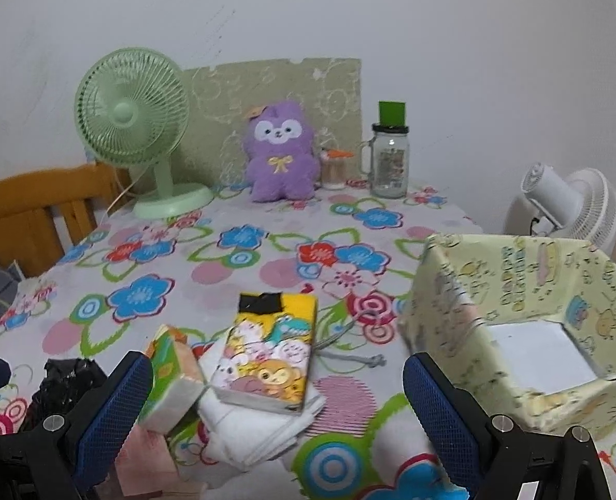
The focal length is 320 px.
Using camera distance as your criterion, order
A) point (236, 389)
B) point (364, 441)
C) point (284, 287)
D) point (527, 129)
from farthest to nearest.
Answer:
point (527, 129)
point (284, 287)
point (364, 441)
point (236, 389)

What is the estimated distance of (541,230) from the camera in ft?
2.102

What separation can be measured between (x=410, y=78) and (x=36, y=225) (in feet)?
3.583

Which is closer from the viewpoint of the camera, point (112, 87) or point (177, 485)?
point (177, 485)

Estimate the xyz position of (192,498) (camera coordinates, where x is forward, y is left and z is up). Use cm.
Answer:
(13.0, 6.2, -14.0)

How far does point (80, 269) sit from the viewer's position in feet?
1.299

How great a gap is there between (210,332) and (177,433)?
11.1 centimetres

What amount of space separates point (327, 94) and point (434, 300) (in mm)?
593

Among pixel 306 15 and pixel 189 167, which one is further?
pixel 189 167

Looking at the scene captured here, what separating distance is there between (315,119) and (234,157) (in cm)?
20.6

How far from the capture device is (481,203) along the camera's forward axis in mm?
779

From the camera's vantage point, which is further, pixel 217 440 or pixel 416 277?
pixel 416 277

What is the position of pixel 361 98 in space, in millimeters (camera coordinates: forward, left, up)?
(659, -126, 342)

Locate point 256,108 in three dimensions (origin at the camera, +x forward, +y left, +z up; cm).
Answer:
(63.8, 10.6, 30.7)

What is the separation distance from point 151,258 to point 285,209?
0.826 ft

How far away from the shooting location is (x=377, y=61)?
2.028 ft

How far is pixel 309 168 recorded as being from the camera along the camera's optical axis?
0.606m

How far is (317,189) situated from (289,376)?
548 millimetres

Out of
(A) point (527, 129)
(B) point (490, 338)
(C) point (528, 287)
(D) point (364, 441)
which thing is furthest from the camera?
(A) point (527, 129)

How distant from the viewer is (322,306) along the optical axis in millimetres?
322

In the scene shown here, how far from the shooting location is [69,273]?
0.384 metres

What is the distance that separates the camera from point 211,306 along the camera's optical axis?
32.3cm

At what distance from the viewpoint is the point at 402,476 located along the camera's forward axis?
16.0cm
